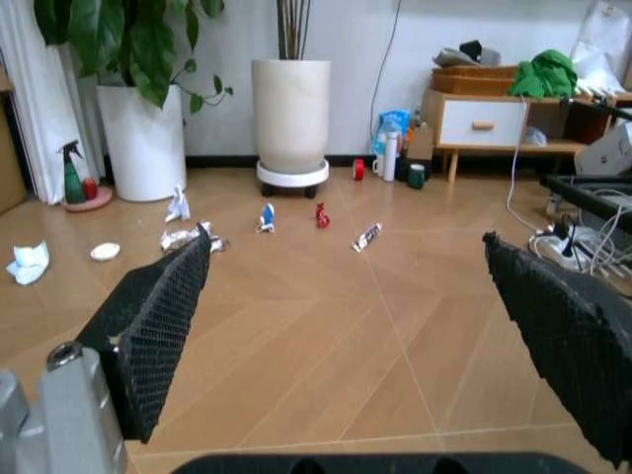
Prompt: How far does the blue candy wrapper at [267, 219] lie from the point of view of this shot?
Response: ~1.354 m

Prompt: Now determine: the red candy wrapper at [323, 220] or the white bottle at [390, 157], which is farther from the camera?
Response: The white bottle

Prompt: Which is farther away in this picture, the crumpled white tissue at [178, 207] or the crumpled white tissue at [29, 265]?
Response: The crumpled white tissue at [178, 207]

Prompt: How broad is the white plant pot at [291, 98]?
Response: ~0.358 m

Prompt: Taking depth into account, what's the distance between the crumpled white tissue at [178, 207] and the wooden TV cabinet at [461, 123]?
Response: ~1.494 m

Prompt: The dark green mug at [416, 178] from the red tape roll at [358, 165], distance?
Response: ~0.324 m

